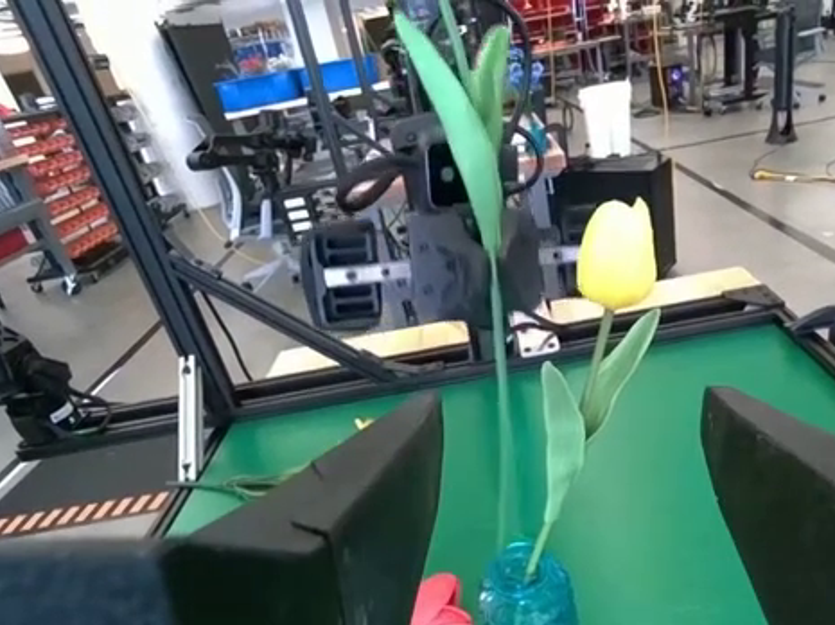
> I need to line up with the bloom near (615, 257). How far sideways? In centimetres, please. No need to be exact.
right by 3
> quick one: wrist camera frame, up or down for the fingers to point at the blue vase near (528, 609)
down
> how far r the fingers from the stem near (536, 554)
In centimetres, please. No need to be exact.
23
> Quick check: fingertips to the blue vase near (528, 609), along the approach axis, how far? In centimetres, please. No need to be exact.
14
> Does the TCP fall short of the bloom near (615, 257) after 33 centimetres along its heading?
no
